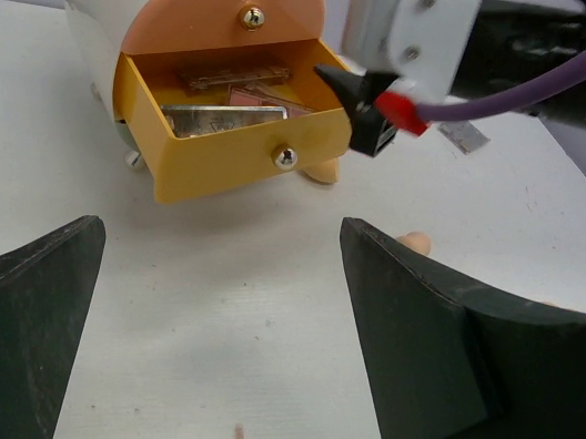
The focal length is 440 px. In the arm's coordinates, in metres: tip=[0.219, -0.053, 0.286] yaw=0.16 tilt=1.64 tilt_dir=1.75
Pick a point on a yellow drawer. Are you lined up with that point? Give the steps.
Yellow drawer: pixel (222, 164)
Where the gripper would land if lowered vertically: (131, 425)
Offset right in the picture ≈ 0.032 m
Offset up in the picture ≈ 0.165 m
Picture right, in the arm's axes = (cos(yaw), sin(yaw)) = (cos(0.16), sin(0.16)) = (0.987, 0.159)
Picture up, in the arm's axes = (-sin(yaw), cos(yaw)) = (-0.159, 0.987)
Move = offset right × picture right + offset up × picture up = 0.032 × (0.987, 0.159) + 0.165 × (-0.159, 0.987) = (0.005, 0.168) m
Target = tip + move = (0.219, -0.053) + (0.005, 0.168) = (0.224, 0.115) m
Distance to move = √(0.005² + 0.168²) = 0.168 m
Lined up (within 0.02 m)? 0.168 ≥ 0.02, so no
